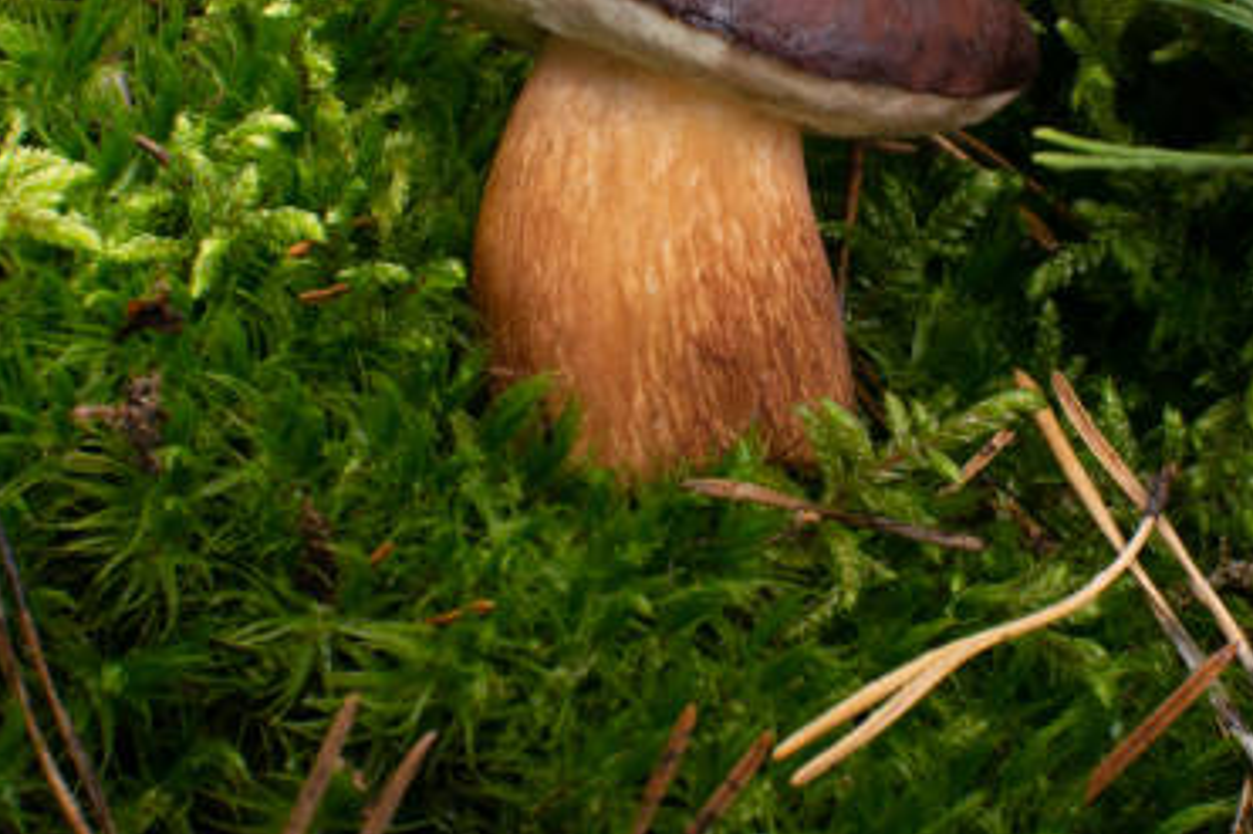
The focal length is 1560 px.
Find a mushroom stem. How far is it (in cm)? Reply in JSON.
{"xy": [656, 265], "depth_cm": 17.3}
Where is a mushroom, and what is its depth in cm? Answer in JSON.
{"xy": [690, 119], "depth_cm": 17.4}
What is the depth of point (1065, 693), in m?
0.160
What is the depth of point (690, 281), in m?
0.174
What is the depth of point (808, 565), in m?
0.164
